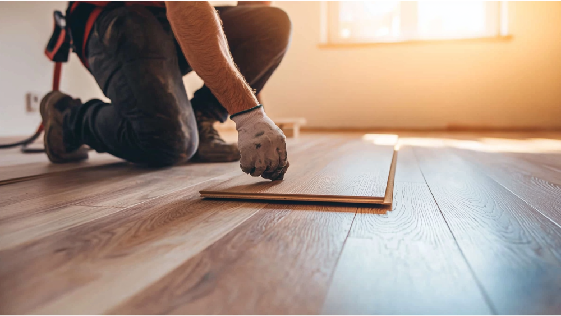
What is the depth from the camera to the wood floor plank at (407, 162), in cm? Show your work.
Edges: (409, 146), (409, 182)
Actual size across the view ≈ 11.2 cm
Apparent size = 182 - 146 = 36 px
Focal length ≈ 380 px
Distance = focal length · actual size / apparent size = 380 · 11.2 / 36 = 118.2 cm
